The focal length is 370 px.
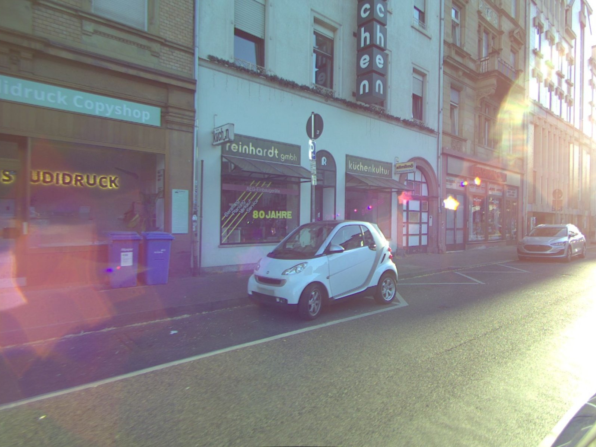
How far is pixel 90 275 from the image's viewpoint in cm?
755

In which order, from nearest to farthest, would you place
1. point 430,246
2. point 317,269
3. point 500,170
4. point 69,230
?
1. point 317,269
2. point 69,230
3. point 430,246
4. point 500,170

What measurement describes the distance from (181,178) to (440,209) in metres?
12.0

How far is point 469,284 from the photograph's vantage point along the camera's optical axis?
888 centimetres

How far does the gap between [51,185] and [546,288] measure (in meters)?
12.6

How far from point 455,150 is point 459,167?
850 millimetres

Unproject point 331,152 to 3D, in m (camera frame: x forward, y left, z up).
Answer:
(12.03, -1.10, 2.23)

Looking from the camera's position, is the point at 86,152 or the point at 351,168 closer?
the point at 86,152

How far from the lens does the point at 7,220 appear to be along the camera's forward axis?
8.16 metres

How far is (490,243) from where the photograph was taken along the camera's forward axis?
20.1 meters

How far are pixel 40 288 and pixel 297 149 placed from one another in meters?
7.13

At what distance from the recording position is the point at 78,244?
24.5 feet

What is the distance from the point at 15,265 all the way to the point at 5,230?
685 mm

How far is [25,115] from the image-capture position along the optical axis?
22.3 ft

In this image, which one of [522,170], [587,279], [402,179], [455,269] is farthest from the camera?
[522,170]

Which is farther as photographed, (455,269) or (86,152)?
(455,269)

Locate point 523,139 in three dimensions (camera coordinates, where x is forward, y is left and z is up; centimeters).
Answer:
(2321, -1424, 513)

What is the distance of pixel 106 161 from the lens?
10776 millimetres

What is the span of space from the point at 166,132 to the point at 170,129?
0.15 m

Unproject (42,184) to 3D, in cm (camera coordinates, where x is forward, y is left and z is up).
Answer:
(981, 677, 99)

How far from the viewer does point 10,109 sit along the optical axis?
6.66m

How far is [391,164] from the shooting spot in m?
14.2
